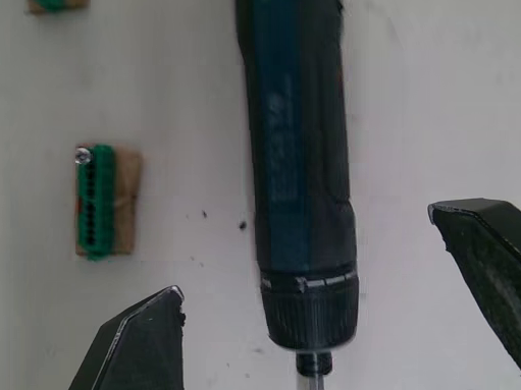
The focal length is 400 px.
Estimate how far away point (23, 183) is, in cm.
16.2
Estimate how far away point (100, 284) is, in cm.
17.1
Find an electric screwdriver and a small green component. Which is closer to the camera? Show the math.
Electric screwdriver: pixel (290, 38), depth ≈ 12.1 cm
Small green component: pixel (95, 173), depth ≈ 15.2 cm
Depths: 12.1 < 15.2
Closer: electric screwdriver
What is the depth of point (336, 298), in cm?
13.8
